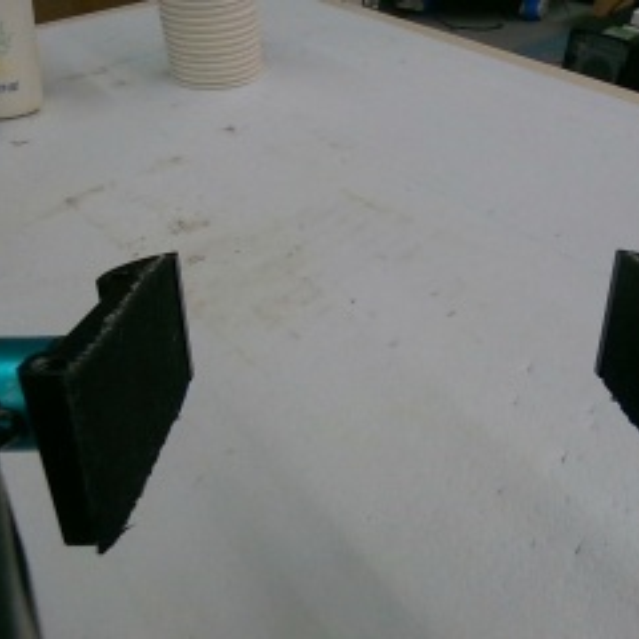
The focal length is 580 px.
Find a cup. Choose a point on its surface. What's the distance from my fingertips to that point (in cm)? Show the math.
Where the fingertips would meet: at (394, 352), depth ≈ 11.2 cm
Cup: at (214, 35), depth ≈ 41.9 cm
Forward = object depth − fingertip depth = 41.9 − 11.2 = 30.7 cm
Right of the fingertips ≈ -10.6 cm
Down from the fingertips ≈ -21.2 cm
Straight-line distance = √(forward² + right² + down²) = √(30.7² + (-10.6)² + (-21.2)²) = 38.8 cm
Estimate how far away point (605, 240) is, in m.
0.298
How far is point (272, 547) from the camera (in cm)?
17.9
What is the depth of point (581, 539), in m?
0.182
